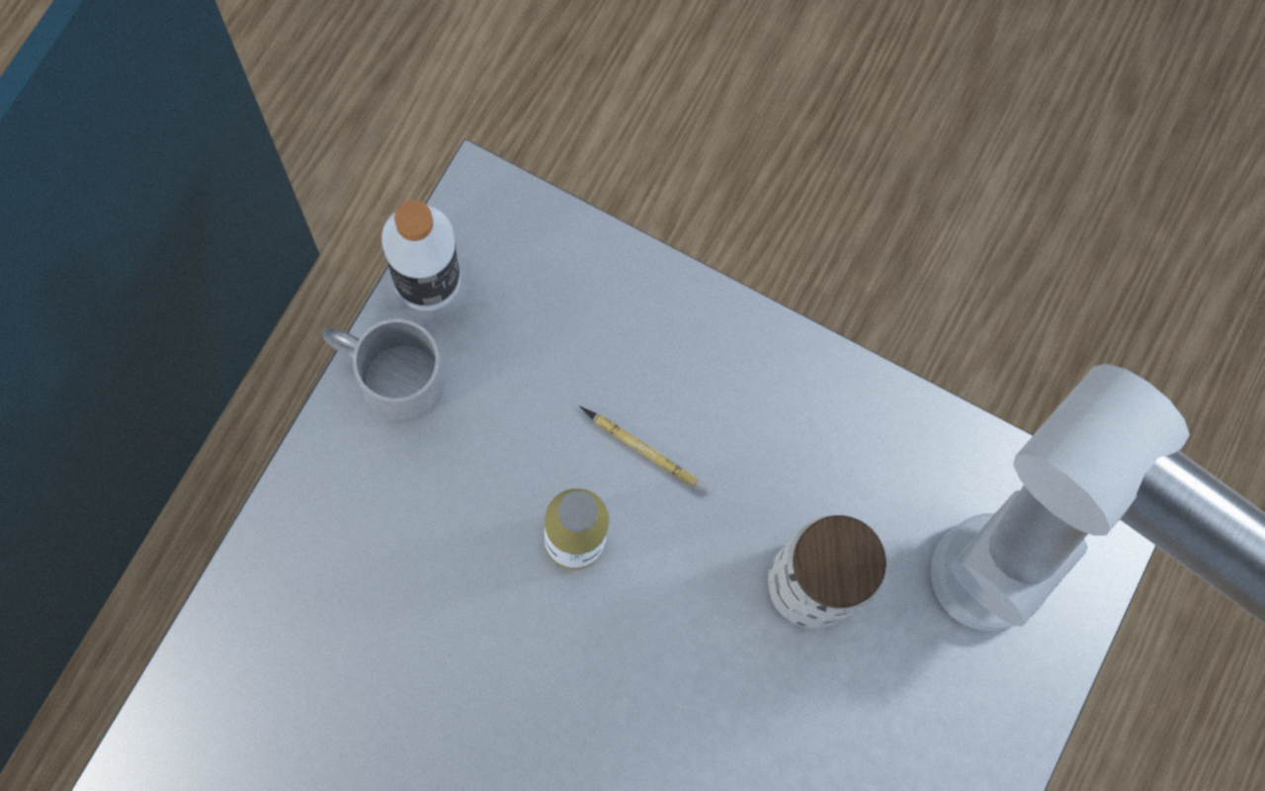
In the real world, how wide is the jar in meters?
Roughly 0.07 meters.
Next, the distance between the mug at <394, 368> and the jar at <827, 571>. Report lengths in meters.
I get 0.42 meters.
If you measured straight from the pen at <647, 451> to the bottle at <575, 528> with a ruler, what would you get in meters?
Just about 0.18 meters.
